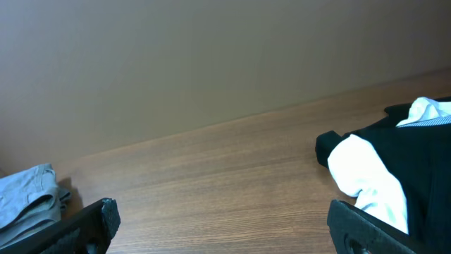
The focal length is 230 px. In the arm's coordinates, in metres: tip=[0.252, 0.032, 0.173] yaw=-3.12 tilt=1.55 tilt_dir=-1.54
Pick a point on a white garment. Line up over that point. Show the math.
White garment: pixel (365, 180)
Going straight down, the gripper lands: below the picture
Error right in the picture ~ 0.133 m
Error up in the picture ~ 0.157 m
Picture right, in the arm's axes = (cos(yaw), sin(yaw)) = (cos(-3.12), sin(-3.12)) = (-1.000, -0.022)
Picture up, in the arm's axes = (-sin(yaw), cos(yaw)) = (0.022, -1.000)
Move = error right * picture right + error up * picture up = 0.133 * (-1.000, -0.022) + 0.157 * (0.022, -1.000) = (-0.130, -0.160) m
New position = tip + move = (0.252, 0.032) + (-0.130, -0.160) = (0.122, -0.128) m
Length of the move = sqrt((-0.130)**2 + (-0.160)**2) = 0.206 m
Already lined up (within 0.02 m)? 0.206 >= 0.02, so no
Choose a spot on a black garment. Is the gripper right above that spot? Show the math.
Black garment: pixel (412, 148)
Going straight down, the gripper lands: below the picture
Error right in the picture ~ 0.225 m
Error up in the picture ~ 0.207 m
Picture right, in the arm's axes = (cos(yaw), sin(yaw)) = (cos(-3.12), sin(-3.12)) = (-1.000, -0.022)
Picture up, in the arm's axes = (-sin(yaw), cos(yaw)) = (0.022, -1.000)
Move = error right * picture right + error up * picture up = 0.225 * (-1.000, -0.022) + 0.207 * (0.022, -1.000) = (-0.220, -0.212) m
New position = tip + move = (0.252, 0.032) + (-0.220, -0.212) = (0.032, -0.180) m
Length of the move = sqrt((-0.220)**2 + (-0.212)**2) = 0.306 m
Lined up (within 0.02 m)? 0.306 >= 0.02, so no
